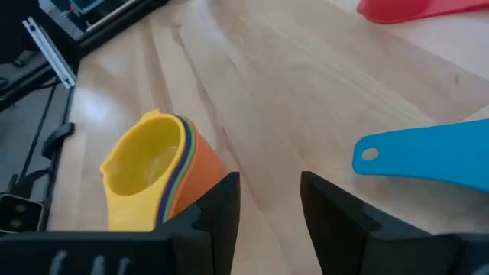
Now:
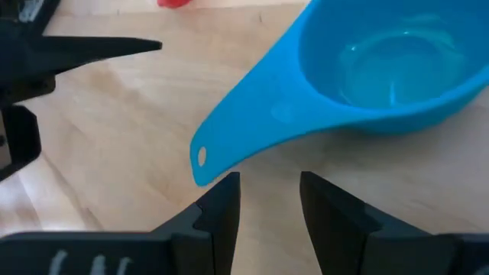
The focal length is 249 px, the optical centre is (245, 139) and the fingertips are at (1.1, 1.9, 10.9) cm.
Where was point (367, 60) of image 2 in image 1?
out of view
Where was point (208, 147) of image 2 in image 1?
[382, 152]
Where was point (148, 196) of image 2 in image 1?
[287, 151]
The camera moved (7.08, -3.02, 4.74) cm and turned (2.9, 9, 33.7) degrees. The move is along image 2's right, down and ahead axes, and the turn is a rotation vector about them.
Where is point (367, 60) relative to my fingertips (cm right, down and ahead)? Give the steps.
In image 1: out of view, so can't triangulate
Depth: about 10.2 cm
Right of the camera = (x - centre x) * depth / focal length = (367 - 245) * 10.2 / 249 = 5.0 cm
Down from the camera = (y - centre y) * depth / focal length = (60 - 139) * 10.2 / 249 = -3.2 cm
Offset = (right, down, depth) - fingertips = (5.0, -3.2, 10.2) - (1.1, 1.9, 10.9) = (3.9, -5.1, -0.7) cm
Would closing now pinch that exact spot? no
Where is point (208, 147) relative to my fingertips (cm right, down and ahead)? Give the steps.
In image 1: (382, 152)
Lens distortion: small
With the camera's turn undone = (382, 152) rotated by (-2.9, -9, -33.7) degrees = (325, 101)
Disparity in x = 325 - 208 = 117 px
Pixels from centre = 325 - 245 = 80 px
Depth = (focal length * move right - pixels from centre * move ahead) / disparity = (249 * 7.08 - 80 * 4.74) / 117 = (1762.92 - 379.2) / 117 = 1383.72 / 117 = 11.8 cm
Right of the camera = (x - centre x) * depth / focal length = (208 - 245) * 11.8 / 249 = -1.8 cm
Down from the camera = (y - centre y) * depth / focal length = (147 - 139) * 11.8 / 249 = 0.4 cm
Offset = (right, down, depth) - fingertips = (-1.8, 0.4, 11.8) - (1.1, 1.9, 10.9) = (-2.9, -1.5, 0.9) cm
Would closing now pinch that exact spot? maybe
